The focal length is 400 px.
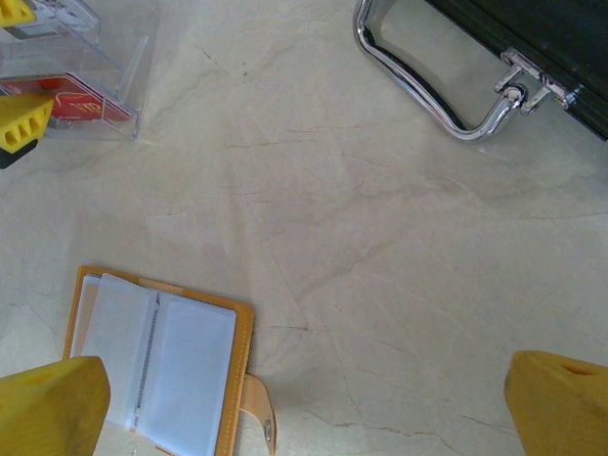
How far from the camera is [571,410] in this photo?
0.241 ft

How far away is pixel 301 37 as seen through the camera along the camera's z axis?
252 millimetres

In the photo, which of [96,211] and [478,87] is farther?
[96,211]

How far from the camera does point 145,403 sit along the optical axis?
263mm

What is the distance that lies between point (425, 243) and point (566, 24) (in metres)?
0.108

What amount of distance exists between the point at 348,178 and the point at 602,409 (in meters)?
0.174

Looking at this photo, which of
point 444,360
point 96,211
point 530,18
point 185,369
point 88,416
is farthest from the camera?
point 96,211

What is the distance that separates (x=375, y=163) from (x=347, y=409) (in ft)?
0.440

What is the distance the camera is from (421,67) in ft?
0.706

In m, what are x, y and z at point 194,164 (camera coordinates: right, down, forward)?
(-0.076, -0.044, 0.278)

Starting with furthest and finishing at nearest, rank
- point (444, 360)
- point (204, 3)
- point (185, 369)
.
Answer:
point (204, 3)
point (185, 369)
point (444, 360)

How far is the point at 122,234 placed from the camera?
301 mm

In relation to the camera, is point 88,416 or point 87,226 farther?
point 87,226

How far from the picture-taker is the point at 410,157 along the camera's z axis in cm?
21.4

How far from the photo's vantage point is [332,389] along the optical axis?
219 mm

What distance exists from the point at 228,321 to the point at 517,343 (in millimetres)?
156

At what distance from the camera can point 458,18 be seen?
0.629 feet

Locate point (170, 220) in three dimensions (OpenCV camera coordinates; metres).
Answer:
(-0.094, -0.005, 0.282)

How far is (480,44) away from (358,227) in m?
0.112

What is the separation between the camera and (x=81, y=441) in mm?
84

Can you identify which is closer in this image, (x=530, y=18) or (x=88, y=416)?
(x=88, y=416)

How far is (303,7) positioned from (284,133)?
83mm

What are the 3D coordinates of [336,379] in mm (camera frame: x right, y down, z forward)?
(17, 83, 219)
